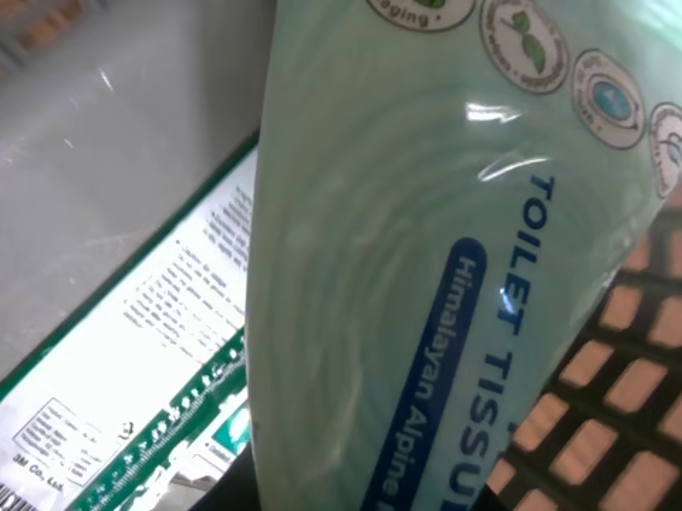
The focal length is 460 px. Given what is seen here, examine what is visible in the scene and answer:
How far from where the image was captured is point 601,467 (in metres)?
0.17

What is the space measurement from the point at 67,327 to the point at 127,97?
0.10m

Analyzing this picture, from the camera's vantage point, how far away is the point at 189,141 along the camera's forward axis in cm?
20.2

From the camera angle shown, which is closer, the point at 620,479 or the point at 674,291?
the point at 620,479

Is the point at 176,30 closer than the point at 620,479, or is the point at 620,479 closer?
the point at 620,479

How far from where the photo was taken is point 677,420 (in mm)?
162

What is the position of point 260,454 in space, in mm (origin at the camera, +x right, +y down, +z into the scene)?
(-11, 29, 66)

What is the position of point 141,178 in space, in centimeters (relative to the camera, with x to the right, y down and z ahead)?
(-8.5, -3.3, 19.7)

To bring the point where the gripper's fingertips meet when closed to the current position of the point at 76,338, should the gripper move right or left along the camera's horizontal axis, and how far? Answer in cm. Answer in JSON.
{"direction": "left", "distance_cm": 10.9}

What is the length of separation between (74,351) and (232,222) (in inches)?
3.30

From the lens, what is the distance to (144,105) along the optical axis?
7.66 inches

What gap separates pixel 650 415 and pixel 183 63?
0.23 metres

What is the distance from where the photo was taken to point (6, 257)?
0.604 feet

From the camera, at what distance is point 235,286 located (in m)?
0.20

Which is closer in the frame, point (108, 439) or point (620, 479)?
point (620, 479)

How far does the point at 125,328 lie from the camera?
0.639 ft

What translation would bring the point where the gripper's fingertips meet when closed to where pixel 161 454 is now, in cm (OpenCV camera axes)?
(-8.0, 5.5, 10.9)

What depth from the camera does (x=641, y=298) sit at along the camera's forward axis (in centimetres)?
19.6

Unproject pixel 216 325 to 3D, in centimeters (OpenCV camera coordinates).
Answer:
(-5.5, 3.1, 20.3)

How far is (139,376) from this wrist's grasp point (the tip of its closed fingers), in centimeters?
13.6

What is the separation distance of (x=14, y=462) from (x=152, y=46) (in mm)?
180

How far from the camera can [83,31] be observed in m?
0.18

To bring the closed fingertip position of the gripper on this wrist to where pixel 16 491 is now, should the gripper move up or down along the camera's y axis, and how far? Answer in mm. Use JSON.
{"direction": "down", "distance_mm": 63}

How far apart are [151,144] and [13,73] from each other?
5.3 centimetres
